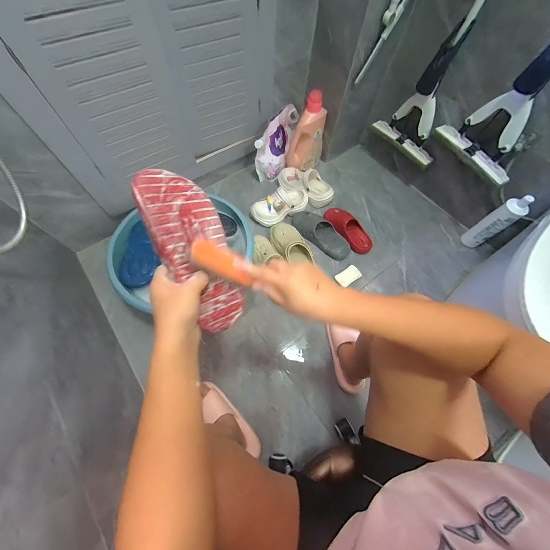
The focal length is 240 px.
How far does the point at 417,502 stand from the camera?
0.262 metres

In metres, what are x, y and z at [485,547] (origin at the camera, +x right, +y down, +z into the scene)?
(0.169, 0.218, 0.194)

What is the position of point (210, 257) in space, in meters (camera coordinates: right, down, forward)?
(-0.086, -0.024, 0.322)

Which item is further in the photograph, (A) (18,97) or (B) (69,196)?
(B) (69,196)

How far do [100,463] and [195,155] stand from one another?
972mm

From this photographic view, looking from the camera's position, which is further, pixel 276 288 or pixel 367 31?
pixel 367 31

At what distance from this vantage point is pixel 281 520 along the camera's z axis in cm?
36.4

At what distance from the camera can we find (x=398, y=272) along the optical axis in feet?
3.164

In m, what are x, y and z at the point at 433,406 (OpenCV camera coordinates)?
(0.248, 0.206, 0.379)

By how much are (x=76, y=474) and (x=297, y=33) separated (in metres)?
1.392

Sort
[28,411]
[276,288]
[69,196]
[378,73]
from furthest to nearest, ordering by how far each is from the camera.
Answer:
[378,73] → [69,196] → [28,411] → [276,288]

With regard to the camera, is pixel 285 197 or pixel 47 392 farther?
pixel 285 197

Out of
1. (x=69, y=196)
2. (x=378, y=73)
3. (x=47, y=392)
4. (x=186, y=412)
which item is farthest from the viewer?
(x=378, y=73)

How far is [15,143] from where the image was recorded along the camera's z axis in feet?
1.986

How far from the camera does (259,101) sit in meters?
0.965

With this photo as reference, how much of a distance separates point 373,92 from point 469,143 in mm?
468

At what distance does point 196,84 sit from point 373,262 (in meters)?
0.898

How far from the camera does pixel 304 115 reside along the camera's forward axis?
1.003 m

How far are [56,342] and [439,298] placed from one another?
3.950 ft

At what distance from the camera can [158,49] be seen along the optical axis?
2.197 ft

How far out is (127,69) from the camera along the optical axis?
0.656 meters

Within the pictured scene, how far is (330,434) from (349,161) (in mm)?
1162

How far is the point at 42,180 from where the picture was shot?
0.691 m
